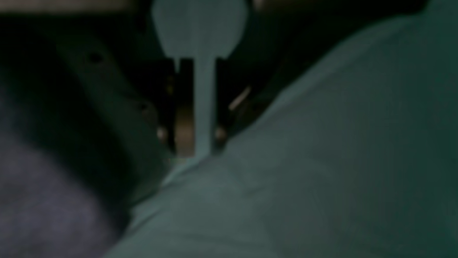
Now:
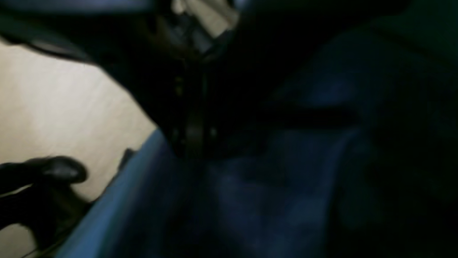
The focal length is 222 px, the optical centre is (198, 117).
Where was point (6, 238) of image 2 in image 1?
out of view
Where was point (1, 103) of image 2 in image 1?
out of view
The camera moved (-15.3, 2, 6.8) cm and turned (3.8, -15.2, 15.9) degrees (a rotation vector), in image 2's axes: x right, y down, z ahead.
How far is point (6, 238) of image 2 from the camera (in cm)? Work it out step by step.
In image 1: out of view, so can't triangulate
Estimated depth ≈ 110.0 cm
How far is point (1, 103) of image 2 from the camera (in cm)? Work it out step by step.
In image 1: out of view, so can't triangulate
Estimated depth ≈ 117.2 cm
